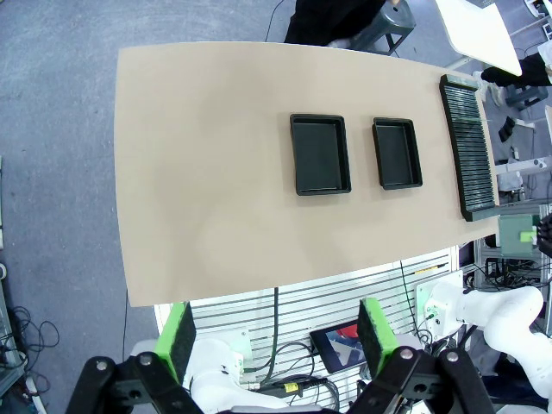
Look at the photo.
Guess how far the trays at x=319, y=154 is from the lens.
28.9 inches
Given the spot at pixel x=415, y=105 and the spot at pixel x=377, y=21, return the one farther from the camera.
the spot at pixel x=377, y=21
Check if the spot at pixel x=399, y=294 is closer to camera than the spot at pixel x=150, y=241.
no
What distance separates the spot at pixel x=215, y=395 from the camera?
20.8 inches
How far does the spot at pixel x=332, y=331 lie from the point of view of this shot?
33.9 inches
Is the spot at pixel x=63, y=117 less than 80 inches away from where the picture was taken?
yes
